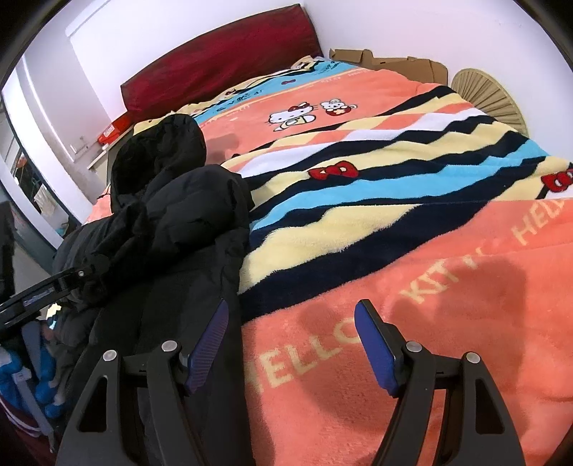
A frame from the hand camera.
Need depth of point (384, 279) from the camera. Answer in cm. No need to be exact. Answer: 18 centimeters
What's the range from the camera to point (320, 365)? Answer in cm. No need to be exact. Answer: 13 centimeters
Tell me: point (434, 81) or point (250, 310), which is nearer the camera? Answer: point (250, 310)
